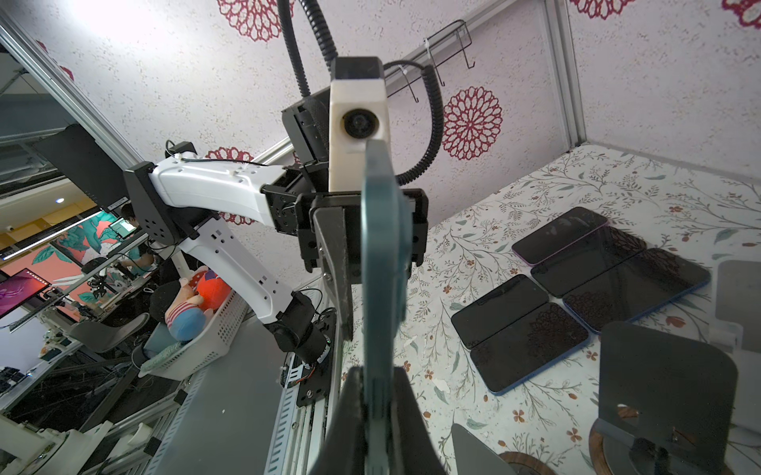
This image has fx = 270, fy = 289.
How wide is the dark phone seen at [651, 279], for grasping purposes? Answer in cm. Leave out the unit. 8
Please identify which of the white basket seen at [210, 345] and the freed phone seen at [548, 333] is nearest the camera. freed phone
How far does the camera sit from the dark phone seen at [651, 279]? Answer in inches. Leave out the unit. 14
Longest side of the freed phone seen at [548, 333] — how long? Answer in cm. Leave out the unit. 15
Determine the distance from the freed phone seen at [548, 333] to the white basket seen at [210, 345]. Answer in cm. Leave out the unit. 82
